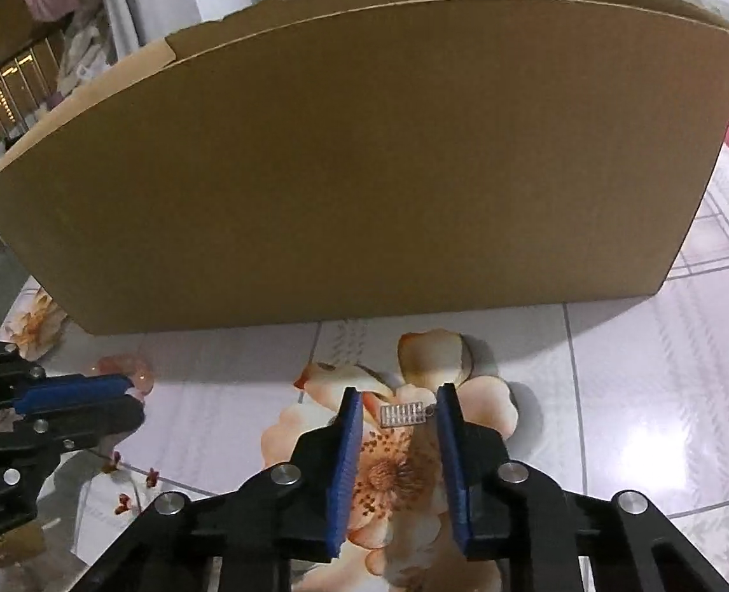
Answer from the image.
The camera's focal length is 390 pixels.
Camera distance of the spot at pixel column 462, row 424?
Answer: 0.09 metres or so.
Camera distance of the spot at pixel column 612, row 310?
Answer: 0.13 metres or so.
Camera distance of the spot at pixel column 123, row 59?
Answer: 0.20 metres or so.
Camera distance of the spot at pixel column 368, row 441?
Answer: 0.13 metres or so.
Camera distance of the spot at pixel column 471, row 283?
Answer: 0.14 metres or so.
